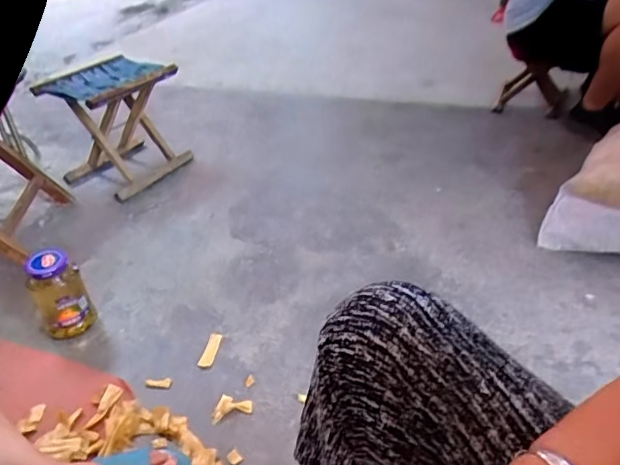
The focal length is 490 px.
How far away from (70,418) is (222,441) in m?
0.265

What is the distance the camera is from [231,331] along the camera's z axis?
995mm

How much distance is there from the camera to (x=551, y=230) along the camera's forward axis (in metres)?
1.279

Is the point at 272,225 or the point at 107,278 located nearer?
the point at 107,278

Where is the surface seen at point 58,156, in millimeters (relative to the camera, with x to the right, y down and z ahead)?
(-895, -269, 1730)

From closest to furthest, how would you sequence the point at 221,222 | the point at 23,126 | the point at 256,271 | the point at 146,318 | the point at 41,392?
the point at 41,392
the point at 146,318
the point at 256,271
the point at 221,222
the point at 23,126

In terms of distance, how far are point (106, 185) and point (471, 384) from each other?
1.421 meters

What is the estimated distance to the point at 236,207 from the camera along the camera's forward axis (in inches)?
52.76

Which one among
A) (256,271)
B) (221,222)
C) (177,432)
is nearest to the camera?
(177,432)

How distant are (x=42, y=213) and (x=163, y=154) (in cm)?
39.8

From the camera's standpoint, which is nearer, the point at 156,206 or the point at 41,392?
the point at 41,392

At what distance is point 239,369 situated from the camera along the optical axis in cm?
91.5

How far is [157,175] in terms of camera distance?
4.814 ft

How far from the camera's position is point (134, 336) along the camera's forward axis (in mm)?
990

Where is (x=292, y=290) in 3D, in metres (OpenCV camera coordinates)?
(-0.038, 0.130, 1.086)

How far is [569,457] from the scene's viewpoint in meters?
0.257

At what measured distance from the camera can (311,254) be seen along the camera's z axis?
1209mm

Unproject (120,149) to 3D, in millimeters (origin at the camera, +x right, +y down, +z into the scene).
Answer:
(-638, -280, 1641)

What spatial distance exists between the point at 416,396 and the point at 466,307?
0.765 meters

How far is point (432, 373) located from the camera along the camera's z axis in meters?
0.337

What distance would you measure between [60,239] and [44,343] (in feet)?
1.313

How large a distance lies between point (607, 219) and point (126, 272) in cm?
118.2
